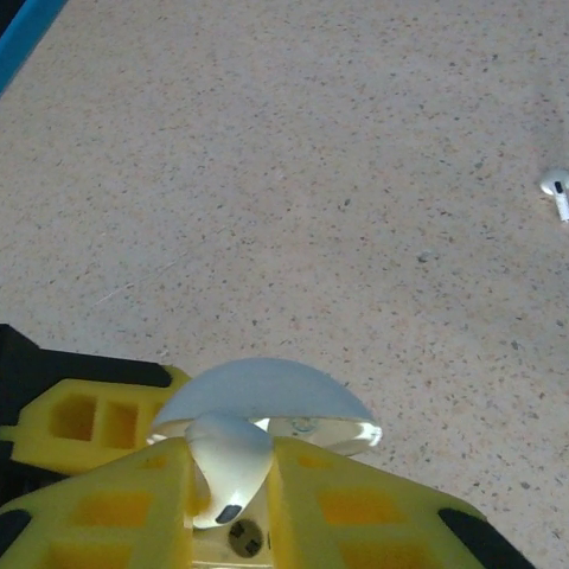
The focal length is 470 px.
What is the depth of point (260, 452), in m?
0.08
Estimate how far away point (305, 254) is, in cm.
32.3
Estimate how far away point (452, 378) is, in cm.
26.8
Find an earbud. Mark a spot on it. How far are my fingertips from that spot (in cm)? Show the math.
Where the fingertips would meet: pixel (230, 461), depth ≈ 9.3 cm
Earbud: pixel (557, 180), depth ≈ 26.9 cm
Forward = object depth - fingertip depth = 26.9 - 9.3 = 17.6 cm
Right of the fingertips ≈ 19.4 cm
Down from the fingertips ≈ -9.8 cm
Straight-line distance = √(forward² + right² + down²) = √(17.6² + 19.4² + (-9.8)²) = 28.0 cm
